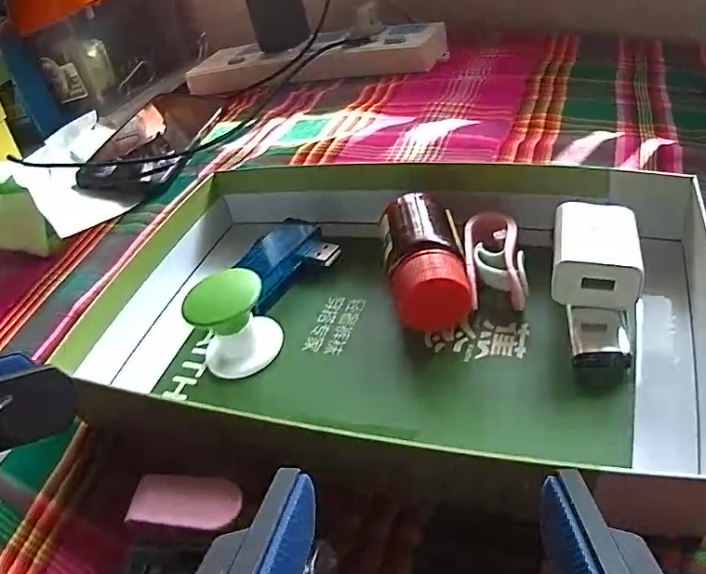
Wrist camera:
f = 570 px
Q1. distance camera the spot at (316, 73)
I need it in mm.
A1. Relative to the camera, the spot at (316, 73) sits at a depth of 497 mm.

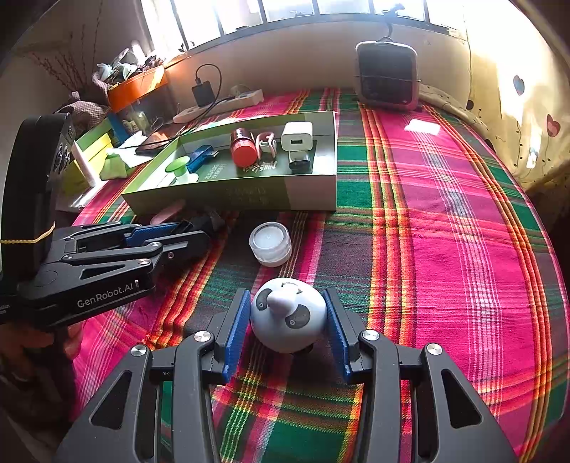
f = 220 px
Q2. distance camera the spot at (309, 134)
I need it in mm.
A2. Relative to the camera, the spot at (309, 134) sits at a depth of 209 mm.

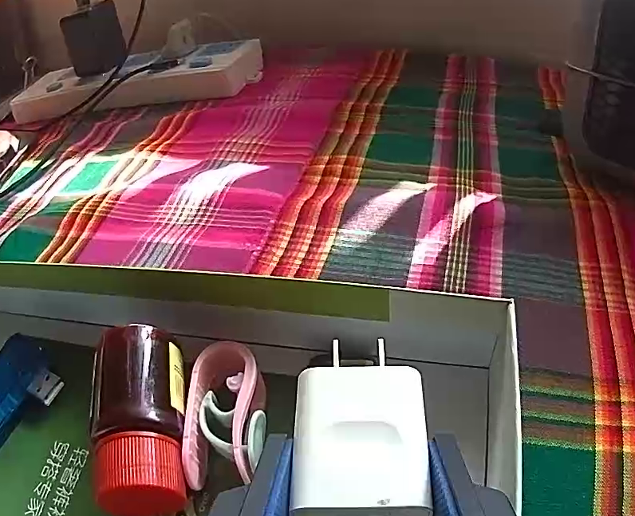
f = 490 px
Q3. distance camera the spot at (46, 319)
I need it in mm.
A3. Relative to the camera, the spot at (46, 319) sits at a depth of 203 mm.

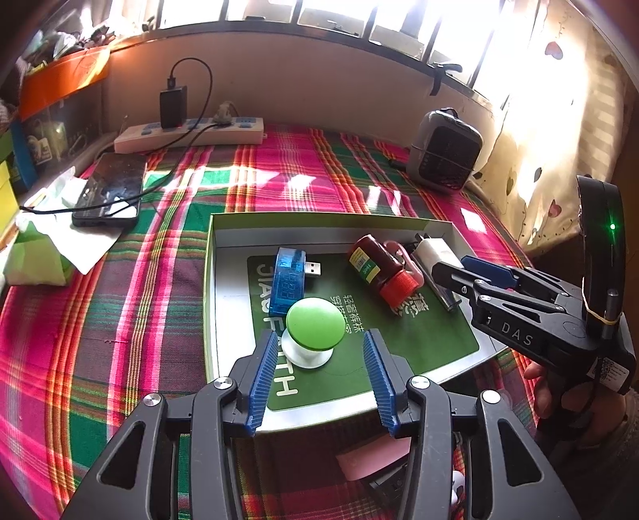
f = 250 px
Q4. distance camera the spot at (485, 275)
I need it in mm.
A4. Relative to the camera, the spot at (485, 275) sits at a depth of 183 mm.

